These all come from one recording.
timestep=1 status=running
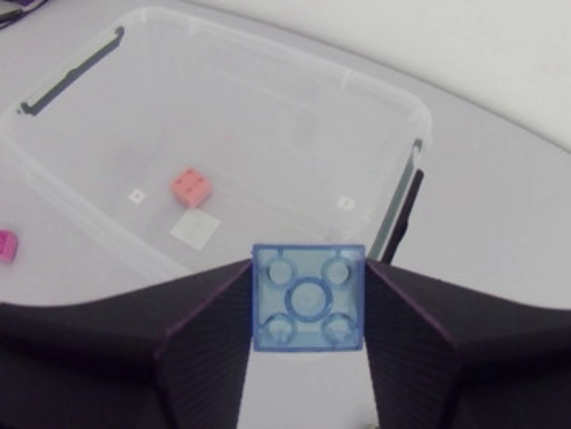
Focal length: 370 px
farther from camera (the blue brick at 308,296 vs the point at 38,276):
The point at 38,276.
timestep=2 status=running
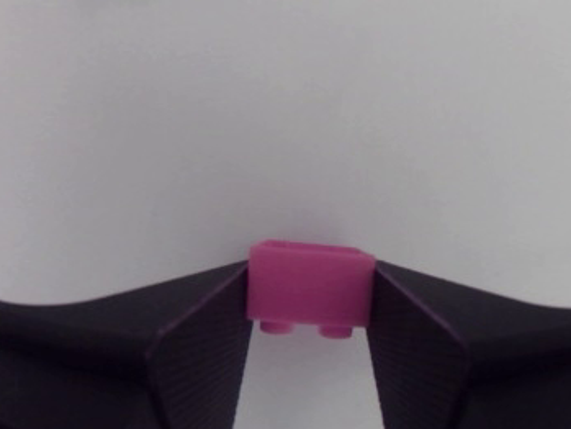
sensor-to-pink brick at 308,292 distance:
9.3 centimetres.
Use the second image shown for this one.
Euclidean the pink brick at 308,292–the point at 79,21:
15.8 centimetres.
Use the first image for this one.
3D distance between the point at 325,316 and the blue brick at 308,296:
0.7 centimetres.
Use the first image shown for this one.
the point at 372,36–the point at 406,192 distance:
39.6 centimetres.
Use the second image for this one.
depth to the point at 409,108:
13.3 centimetres.
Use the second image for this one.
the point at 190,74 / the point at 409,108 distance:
8.7 centimetres.
